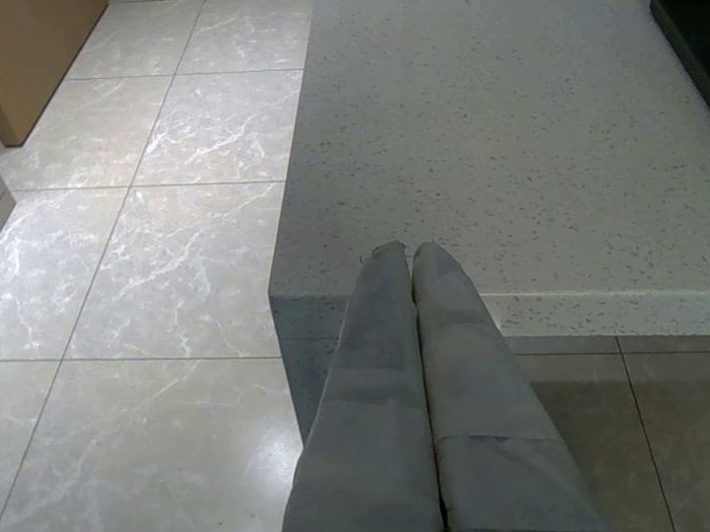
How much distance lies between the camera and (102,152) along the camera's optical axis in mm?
2114

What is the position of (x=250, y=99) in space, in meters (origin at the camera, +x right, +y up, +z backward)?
(-0.350, 0.553, -2.250)

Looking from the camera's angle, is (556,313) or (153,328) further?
(153,328)

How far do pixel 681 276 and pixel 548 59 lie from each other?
25.5cm

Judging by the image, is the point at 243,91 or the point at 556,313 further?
the point at 243,91

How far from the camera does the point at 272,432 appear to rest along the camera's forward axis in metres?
1.32

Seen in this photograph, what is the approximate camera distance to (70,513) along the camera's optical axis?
1.22m

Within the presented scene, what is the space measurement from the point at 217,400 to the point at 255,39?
67.89 inches

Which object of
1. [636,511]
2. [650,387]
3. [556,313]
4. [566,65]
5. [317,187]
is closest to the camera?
[556,313]

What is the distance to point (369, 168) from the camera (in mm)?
474

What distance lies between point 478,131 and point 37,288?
1.47 metres

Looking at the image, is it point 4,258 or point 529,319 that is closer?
point 529,319

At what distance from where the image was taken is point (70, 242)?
1788 millimetres

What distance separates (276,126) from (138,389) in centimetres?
102.2

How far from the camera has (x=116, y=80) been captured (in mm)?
2460

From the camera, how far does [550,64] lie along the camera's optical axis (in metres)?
0.56

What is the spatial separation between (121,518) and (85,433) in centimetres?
22.3

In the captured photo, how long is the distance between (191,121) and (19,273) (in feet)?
2.49

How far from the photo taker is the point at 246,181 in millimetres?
1924

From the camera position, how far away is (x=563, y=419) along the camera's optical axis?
1324mm

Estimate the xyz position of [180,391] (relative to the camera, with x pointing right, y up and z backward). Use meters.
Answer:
(-0.372, -0.269, -1.403)

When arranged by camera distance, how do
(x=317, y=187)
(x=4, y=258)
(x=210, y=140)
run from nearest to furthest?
1. (x=317, y=187)
2. (x=4, y=258)
3. (x=210, y=140)

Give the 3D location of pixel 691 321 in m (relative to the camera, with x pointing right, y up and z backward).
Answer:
(0.198, -0.033, -0.391)
